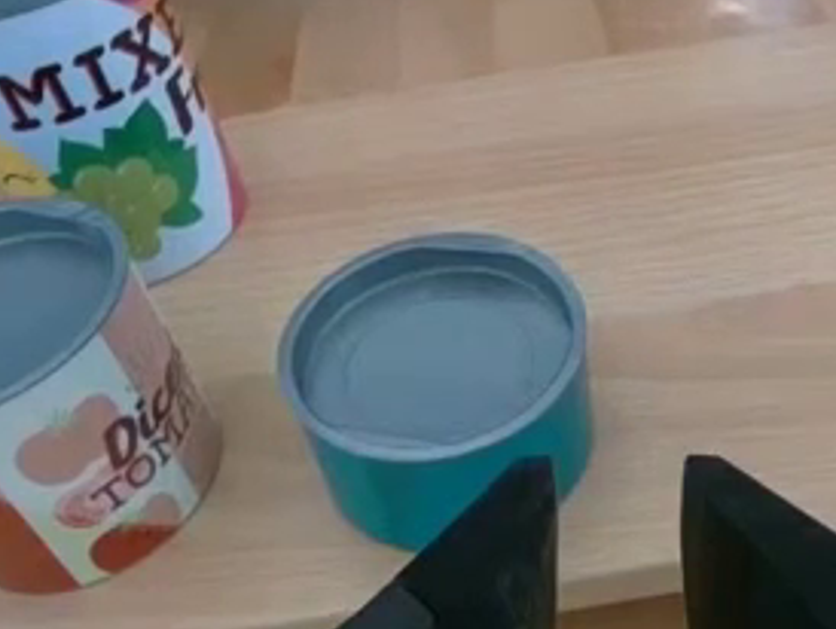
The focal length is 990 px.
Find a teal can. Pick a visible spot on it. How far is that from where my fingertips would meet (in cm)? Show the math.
Where the fingertips would meet: pixel (613, 496), depth ≈ 11.0 cm
Teal can: pixel (437, 377), depth ≈ 20.6 cm
Ahead = object depth - fingertip depth = 20.6 - 11.0 = 9.6 cm
Right of the fingertips ≈ -2.8 cm
Down from the fingertips ≈ -0.8 cm
Distance = sqrt(ahead^2 + right^2 + down^2) = sqrt(9.6^2 + (-2.8)^2 + (-0.8)^2) = 10.0 cm
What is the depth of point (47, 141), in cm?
24.1
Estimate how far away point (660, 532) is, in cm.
20.3
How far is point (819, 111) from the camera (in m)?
0.30
